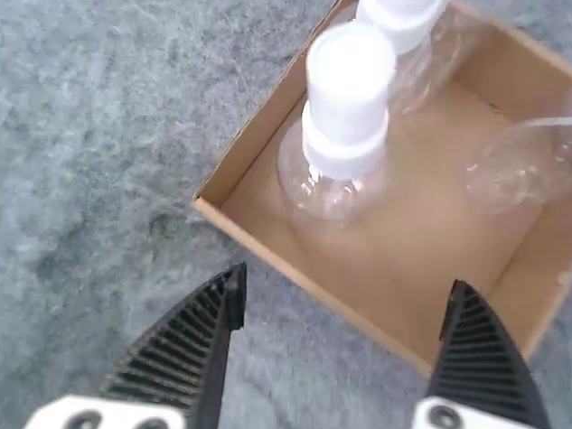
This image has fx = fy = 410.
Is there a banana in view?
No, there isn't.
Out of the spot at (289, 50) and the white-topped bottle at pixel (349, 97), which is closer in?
the white-topped bottle at pixel (349, 97)
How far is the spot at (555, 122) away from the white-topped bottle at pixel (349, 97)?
124 millimeters
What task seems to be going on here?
The gripper seems to be picking up bottles from a box or placing them into it.
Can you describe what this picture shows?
A gripper with two black ribbed fingers is near a shallow cardboard box holding clear plastic bottles, at least two with white tops, on a mottled grey surface.
